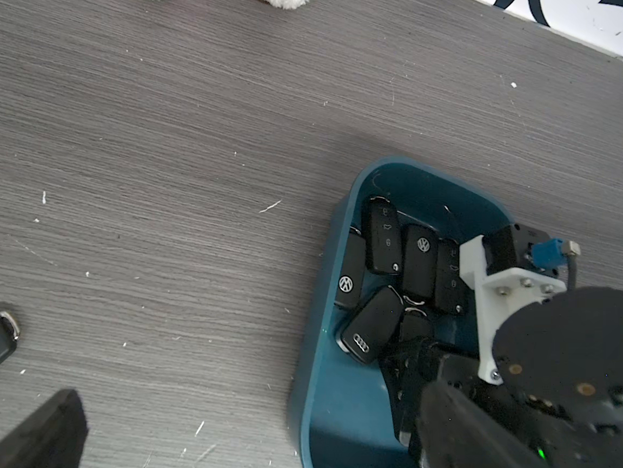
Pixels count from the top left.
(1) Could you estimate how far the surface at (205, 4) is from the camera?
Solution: About 13.7 inches.
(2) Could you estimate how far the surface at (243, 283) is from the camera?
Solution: The camera is 12.1 inches from the surface at (243, 283).
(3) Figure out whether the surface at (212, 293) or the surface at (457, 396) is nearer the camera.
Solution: The surface at (457, 396) is closer.
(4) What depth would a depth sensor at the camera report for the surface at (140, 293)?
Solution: Somewhere near 10.7 inches.
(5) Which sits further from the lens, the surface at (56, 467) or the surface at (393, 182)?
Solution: Probably the surface at (393, 182).
